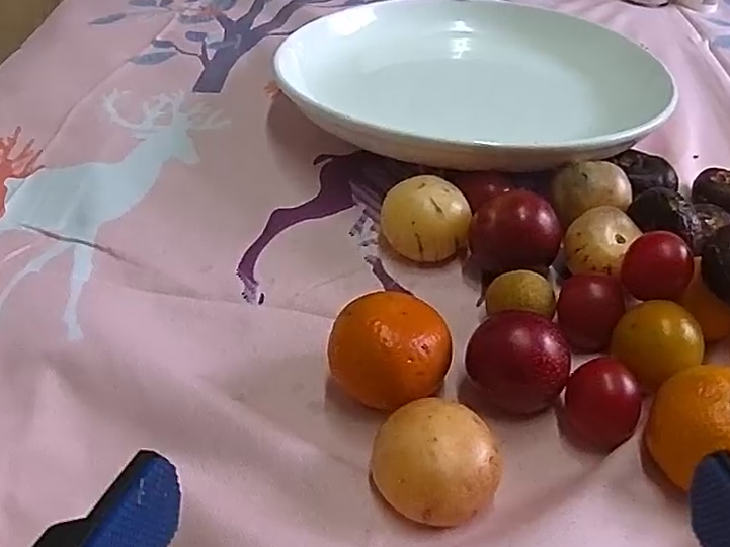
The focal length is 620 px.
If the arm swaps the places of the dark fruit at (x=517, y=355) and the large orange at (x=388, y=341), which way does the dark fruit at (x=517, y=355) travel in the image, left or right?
Left
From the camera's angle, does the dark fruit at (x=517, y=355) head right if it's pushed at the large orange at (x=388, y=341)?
No
